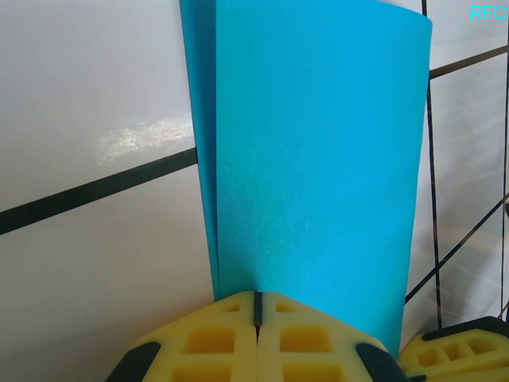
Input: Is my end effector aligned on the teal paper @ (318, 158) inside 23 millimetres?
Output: no
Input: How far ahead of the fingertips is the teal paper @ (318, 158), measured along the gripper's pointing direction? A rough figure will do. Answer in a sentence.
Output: The axial distance from the jaws to the teal paper @ (318, 158) is 28 millimetres.
